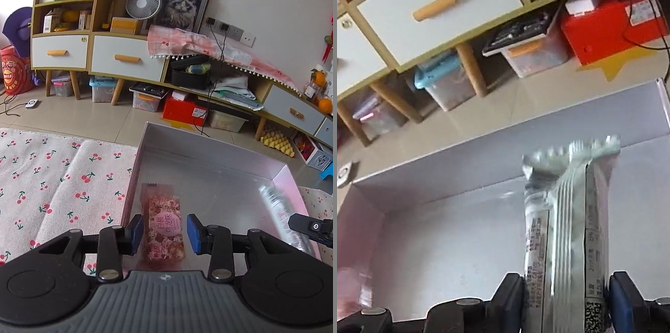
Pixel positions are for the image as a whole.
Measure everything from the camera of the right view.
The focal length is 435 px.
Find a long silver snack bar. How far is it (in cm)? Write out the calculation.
Pixel: (565, 243)
Edge pixels: (525, 267), (609, 269)
Span in pixels = sqrt((609 - 525)^2 + (269 - 267)^2) = 84 px
True span: about 2.4 cm
Depth = focal length * true span / span in pixels = 435 * 2.4 / 84 = 12.4 cm
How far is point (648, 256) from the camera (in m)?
0.222
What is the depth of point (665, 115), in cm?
26.0
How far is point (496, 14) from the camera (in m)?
0.907
